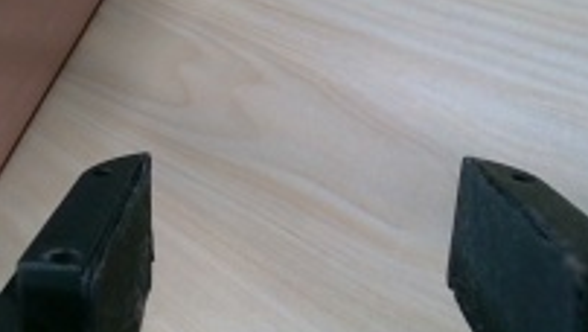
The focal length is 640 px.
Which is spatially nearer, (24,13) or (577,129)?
(577,129)

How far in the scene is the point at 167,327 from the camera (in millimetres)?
240

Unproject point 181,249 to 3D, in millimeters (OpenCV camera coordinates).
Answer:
(-45, 33, 250)

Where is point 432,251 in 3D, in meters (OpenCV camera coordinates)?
(0.043, 0.027, 0.206)

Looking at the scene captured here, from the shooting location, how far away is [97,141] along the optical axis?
11.49 inches

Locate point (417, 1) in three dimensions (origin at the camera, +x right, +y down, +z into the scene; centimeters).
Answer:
(4.6, -6.2, 24.2)

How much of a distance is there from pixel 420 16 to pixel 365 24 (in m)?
0.02

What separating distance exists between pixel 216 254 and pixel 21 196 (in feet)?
0.40

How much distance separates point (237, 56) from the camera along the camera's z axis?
272 millimetres

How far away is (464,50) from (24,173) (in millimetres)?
215

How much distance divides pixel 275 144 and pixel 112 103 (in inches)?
3.79

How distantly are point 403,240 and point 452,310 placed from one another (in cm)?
2.7

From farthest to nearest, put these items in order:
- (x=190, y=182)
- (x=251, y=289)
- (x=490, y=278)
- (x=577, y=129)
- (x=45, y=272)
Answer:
(x=190, y=182) → (x=251, y=289) → (x=577, y=129) → (x=490, y=278) → (x=45, y=272)

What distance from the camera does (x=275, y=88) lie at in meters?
0.26

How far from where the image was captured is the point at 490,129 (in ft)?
0.70

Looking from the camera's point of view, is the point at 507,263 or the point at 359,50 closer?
the point at 507,263

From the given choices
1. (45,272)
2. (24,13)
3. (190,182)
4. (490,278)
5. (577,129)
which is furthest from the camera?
(24,13)

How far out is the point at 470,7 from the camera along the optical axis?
9.10 inches

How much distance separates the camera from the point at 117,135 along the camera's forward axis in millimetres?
288

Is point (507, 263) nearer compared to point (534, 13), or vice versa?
point (507, 263)

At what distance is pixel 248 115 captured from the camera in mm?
258

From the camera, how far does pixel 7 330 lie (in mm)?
63

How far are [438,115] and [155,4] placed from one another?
0.16 metres
